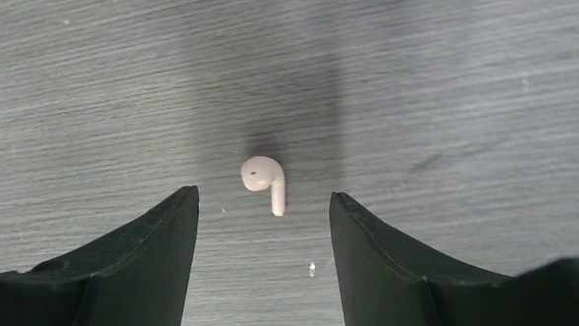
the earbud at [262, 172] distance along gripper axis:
2.1 centimetres
